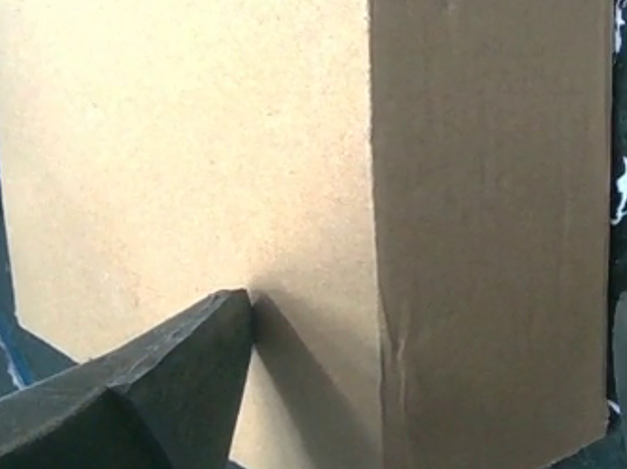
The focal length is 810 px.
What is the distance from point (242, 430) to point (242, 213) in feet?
0.142

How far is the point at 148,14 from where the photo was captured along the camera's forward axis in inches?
6.73

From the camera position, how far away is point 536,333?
143mm

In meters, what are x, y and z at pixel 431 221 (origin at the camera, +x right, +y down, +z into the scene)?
(0.019, -0.002, 0.127)

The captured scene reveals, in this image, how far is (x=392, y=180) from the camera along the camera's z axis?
0.399 feet

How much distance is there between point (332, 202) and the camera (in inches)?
5.06

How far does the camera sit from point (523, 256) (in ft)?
0.456

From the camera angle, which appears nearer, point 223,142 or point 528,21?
point 528,21

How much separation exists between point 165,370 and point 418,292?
40 millimetres

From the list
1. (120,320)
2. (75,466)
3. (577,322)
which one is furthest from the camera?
(120,320)

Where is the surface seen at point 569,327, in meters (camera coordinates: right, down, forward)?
(0.049, 0.018, 0.148)

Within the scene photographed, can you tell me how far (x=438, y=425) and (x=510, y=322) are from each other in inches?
0.85

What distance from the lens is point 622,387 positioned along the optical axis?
5.07 inches

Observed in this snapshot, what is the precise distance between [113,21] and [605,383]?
130 mm

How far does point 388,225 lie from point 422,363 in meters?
0.024

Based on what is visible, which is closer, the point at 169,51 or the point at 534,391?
the point at 534,391

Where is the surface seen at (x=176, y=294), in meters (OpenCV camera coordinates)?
(-0.027, 0.012, 0.178)

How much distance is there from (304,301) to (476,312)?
0.095 feet

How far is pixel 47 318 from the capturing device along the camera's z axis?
25.0cm

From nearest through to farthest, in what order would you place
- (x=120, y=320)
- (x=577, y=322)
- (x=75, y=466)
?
(x=75, y=466) < (x=577, y=322) < (x=120, y=320)

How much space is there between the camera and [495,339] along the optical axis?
138 mm

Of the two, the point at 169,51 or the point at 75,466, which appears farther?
the point at 169,51

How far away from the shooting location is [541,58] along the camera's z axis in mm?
136
